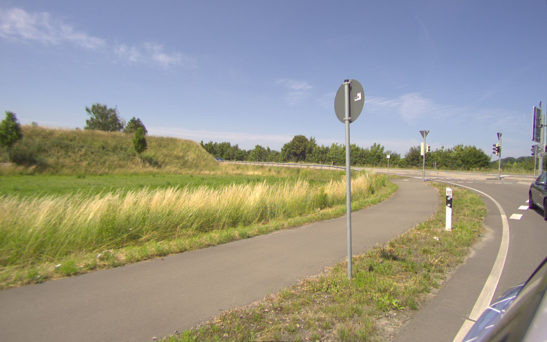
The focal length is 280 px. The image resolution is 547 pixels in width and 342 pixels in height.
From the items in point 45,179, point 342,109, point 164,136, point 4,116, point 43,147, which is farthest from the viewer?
point 164,136

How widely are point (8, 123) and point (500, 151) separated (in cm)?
5162

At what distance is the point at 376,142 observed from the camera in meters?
70.6

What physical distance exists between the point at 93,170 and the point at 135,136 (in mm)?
9372

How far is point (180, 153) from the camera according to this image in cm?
5471

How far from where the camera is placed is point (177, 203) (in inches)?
307

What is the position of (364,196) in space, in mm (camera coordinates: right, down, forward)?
(5124, 1480, 15242)

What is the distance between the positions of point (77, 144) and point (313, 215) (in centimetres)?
4260

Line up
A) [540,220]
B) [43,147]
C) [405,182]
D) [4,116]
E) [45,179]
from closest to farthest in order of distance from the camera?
[540,220] → [405,182] → [45,179] → [4,116] → [43,147]

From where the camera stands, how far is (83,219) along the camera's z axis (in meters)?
6.06

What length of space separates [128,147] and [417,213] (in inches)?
1842

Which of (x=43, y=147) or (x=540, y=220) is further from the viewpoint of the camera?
(x=43, y=147)

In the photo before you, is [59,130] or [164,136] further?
[164,136]

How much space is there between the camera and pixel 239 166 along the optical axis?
6722 cm

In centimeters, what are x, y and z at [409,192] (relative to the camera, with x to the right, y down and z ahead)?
(899, 152, 1824)

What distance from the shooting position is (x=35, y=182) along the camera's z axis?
83.0ft

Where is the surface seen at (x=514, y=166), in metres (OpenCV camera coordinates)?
(40.88, -0.19, 47.17)

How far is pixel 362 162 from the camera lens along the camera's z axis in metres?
69.2

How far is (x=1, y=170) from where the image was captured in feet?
97.5

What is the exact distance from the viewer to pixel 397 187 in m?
20.5

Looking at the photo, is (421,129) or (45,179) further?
(45,179)

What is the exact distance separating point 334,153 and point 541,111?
5174 centimetres

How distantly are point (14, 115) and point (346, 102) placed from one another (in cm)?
4102
